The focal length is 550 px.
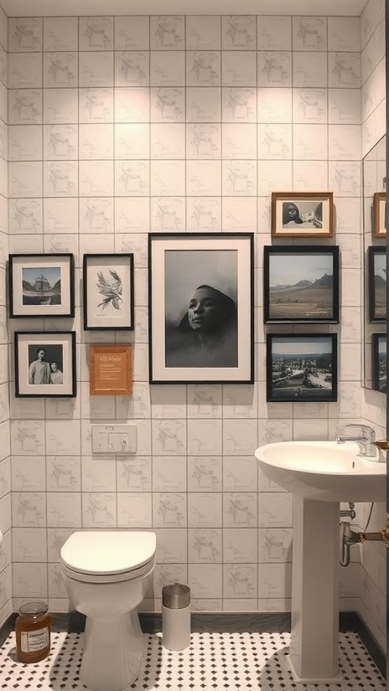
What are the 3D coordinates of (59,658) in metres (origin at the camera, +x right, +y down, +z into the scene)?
(-0.59, 1.37, 2.33)

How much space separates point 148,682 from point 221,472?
0.92 m

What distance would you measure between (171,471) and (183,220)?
1.18 metres

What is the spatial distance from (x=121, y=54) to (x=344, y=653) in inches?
114

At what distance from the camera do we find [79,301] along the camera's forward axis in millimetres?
2591

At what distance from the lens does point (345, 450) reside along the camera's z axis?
2.36m

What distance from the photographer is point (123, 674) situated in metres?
2.10

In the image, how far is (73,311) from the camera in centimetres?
257

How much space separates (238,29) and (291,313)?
1320mm

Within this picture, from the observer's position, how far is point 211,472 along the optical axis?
2579 millimetres

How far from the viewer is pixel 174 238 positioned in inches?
101

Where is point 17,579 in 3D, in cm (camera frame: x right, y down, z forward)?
(-85, 112, 259)

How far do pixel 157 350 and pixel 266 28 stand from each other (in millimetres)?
1555

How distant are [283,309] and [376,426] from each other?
67 cm

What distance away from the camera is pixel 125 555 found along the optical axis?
7.03 ft

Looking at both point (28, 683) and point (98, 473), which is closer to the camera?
point (28, 683)

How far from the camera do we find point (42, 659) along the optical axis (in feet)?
7.60

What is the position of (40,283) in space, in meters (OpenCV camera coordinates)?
(-0.71, -0.29, 2.57)

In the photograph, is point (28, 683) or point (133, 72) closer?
point (28, 683)

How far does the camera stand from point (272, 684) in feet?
7.03
